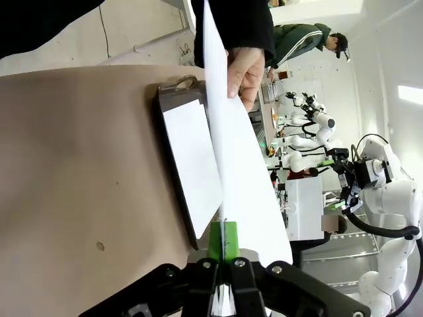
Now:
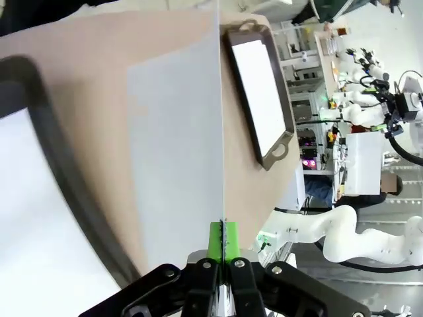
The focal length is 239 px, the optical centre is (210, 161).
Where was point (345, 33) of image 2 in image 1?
[286, 76]
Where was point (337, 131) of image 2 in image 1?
[276, 178]
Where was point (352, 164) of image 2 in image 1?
[293, 210]
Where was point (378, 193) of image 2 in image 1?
[322, 237]
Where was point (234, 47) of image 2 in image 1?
[165, 113]
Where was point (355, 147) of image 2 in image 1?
[295, 194]
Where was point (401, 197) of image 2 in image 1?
[345, 233]
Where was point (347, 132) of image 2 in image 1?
[286, 178]
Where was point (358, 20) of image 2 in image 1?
[300, 63]
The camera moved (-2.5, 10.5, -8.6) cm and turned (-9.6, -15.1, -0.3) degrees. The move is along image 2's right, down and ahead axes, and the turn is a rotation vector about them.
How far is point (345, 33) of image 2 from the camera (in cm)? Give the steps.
Match in image 1: (286, 76)
Lens distortion: too large to triangulate
Depth by eye ≈ 290.6 cm
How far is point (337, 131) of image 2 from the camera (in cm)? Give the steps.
Match in image 1: (276, 178)
Lens distortion: too large to triangulate
Depth by eye ≈ 225.1 cm
